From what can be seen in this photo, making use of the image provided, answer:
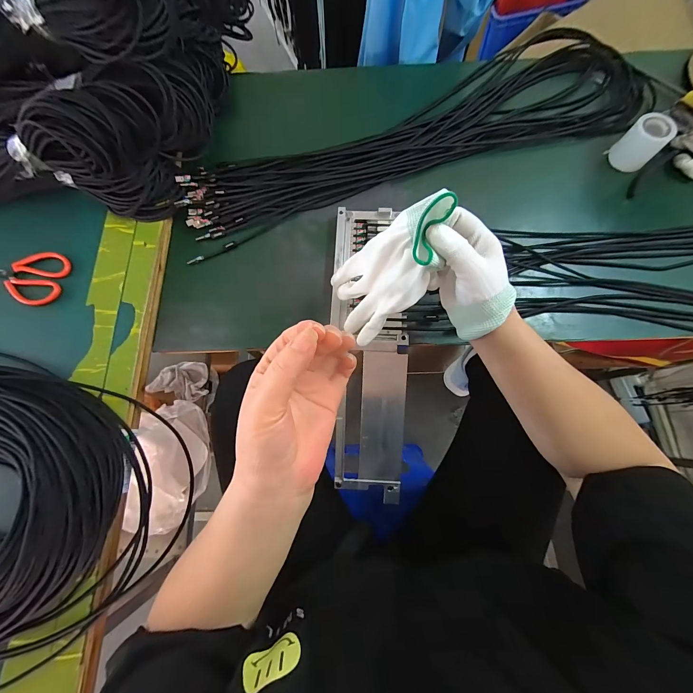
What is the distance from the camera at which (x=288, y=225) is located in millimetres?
444

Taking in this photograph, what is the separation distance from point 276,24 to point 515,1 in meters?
1.19

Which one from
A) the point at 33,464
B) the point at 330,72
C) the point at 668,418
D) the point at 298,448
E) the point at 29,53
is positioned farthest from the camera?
the point at 668,418

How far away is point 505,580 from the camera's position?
273 mm

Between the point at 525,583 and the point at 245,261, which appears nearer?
the point at 525,583

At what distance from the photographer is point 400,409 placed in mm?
384

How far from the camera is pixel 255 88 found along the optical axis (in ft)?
1.79

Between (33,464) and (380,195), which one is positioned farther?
(380,195)

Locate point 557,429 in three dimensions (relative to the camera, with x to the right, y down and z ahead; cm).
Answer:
(20.8, 8.2, 29.5)

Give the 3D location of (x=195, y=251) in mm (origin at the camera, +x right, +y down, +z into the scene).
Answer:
(-217, -136, 429)

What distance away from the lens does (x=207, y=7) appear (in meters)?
0.51

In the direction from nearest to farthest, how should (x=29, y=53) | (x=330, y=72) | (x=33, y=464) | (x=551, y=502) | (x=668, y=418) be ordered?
(x=33, y=464), (x=551, y=502), (x=29, y=53), (x=330, y=72), (x=668, y=418)

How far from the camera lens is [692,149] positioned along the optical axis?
446 mm

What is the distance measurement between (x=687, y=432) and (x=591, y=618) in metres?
1.32

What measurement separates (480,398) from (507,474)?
104 mm

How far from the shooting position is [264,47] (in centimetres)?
164.4

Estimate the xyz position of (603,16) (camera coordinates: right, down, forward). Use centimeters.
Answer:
(83.5, -107.1, 97.3)

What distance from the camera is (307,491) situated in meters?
0.21

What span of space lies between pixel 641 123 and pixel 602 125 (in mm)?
72

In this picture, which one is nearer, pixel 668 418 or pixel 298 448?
pixel 298 448

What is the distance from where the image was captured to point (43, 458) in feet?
0.97

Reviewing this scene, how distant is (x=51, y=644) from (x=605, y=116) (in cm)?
99.1

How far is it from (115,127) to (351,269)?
0.33m
